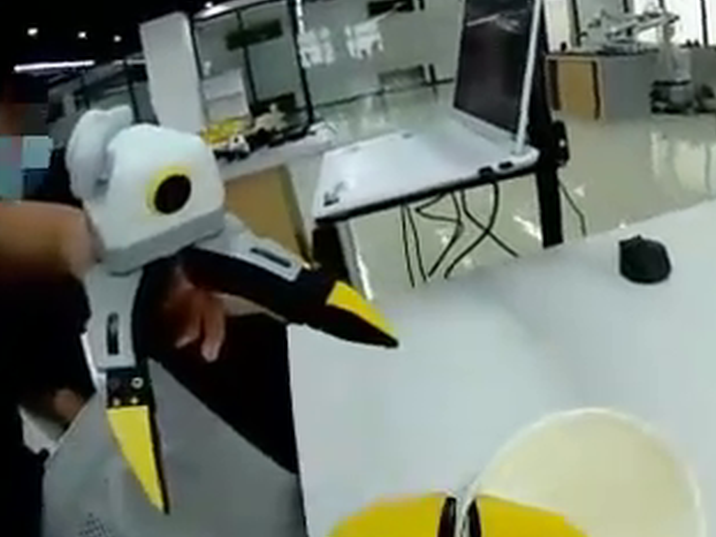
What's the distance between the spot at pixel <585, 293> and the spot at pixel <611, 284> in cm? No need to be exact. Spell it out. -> four centimetres
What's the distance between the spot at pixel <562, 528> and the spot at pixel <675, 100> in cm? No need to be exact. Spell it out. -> five hundred forty-two centimetres
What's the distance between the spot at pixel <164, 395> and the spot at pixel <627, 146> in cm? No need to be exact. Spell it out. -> four hundred fourteen centimetres
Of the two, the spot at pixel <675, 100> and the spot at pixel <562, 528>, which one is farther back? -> the spot at pixel <675, 100>
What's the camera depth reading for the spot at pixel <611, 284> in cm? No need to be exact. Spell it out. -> fifty-two centimetres
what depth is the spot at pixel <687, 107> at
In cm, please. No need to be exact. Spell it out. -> four hundred three centimetres
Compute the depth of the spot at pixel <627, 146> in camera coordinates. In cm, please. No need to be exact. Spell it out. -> three hundred fifty-three centimetres
